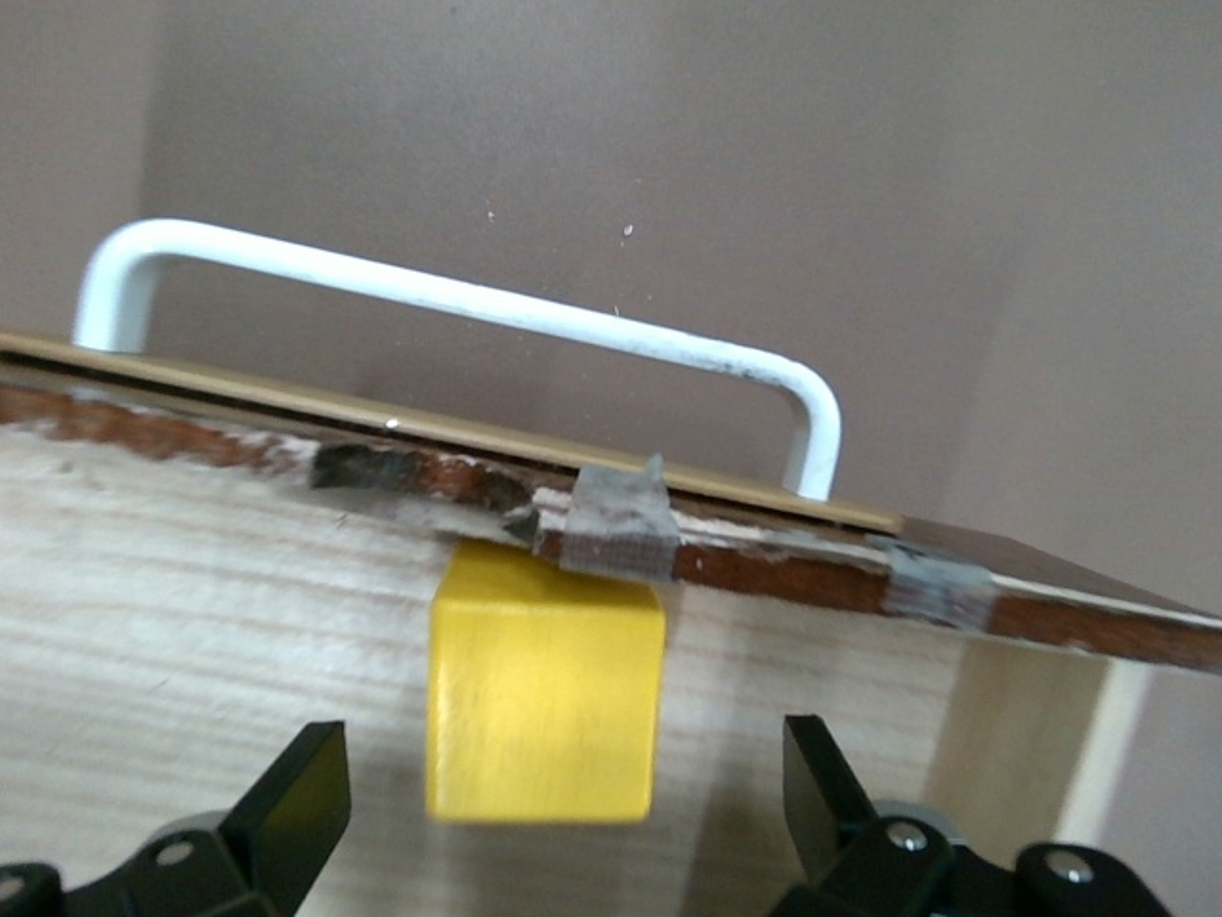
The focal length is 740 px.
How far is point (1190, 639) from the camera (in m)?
0.14
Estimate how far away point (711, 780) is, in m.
0.20
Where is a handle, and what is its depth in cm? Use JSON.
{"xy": [128, 262], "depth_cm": 14.7}
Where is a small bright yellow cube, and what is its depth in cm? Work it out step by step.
Position in the image: (545, 669)
Opposite edges: (429, 679), (658, 688)
Span in the image = √((658 - 429)² + (688 - 679)²) = 229 px
Actual span ≈ 4.3 cm
Depth = focal length × actual span / span in the image = 740 × 4.3 / 229 = 13.9 cm
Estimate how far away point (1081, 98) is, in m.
0.30
